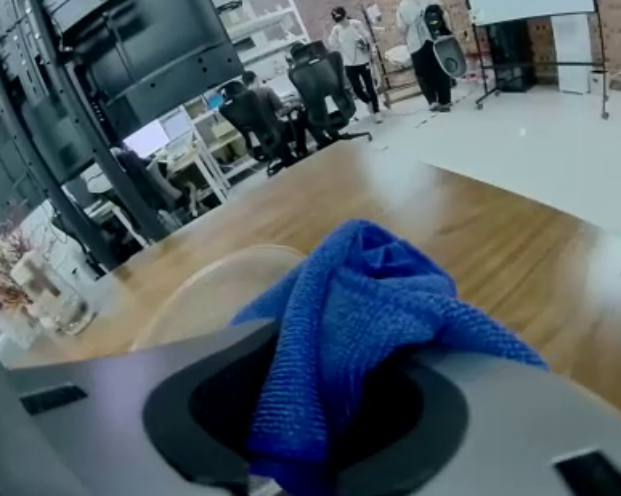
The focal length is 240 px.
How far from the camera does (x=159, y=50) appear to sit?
0.47 m

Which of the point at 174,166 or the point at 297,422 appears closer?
the point at 297,422

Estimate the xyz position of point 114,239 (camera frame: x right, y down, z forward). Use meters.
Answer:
(-2.216, -0.015, 2.359)

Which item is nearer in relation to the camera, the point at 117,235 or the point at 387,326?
the point at 387,326

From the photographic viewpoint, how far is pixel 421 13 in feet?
5.33

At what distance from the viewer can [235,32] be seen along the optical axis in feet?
7.85

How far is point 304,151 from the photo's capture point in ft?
8.38

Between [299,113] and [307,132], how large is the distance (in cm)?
33.9

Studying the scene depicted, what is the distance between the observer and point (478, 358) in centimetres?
6.9

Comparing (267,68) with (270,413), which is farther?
(267,68)

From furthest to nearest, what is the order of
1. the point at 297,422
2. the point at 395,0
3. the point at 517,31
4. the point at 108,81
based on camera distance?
the point at 395,0
the point at 517,31
the point at 108,81
the point at 297,422

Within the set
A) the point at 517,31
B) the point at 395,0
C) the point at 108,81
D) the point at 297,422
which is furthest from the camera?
the point at 395,0

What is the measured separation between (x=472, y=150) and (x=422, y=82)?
4.424 feet

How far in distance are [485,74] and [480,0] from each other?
3.010 feet

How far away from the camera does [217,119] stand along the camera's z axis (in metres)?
2.85

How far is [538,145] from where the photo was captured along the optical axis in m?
1.24

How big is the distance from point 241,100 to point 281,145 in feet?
1.89

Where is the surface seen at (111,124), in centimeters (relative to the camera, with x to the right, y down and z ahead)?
(-58.0, -33.0, 52.8)

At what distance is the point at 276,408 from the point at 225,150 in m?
3.71

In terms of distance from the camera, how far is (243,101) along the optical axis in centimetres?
189.1

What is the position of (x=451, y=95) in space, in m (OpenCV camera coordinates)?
(1.818, -1.888, 2.425)

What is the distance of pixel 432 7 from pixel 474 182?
110.04 inches

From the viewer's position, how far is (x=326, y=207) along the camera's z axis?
31.9cm
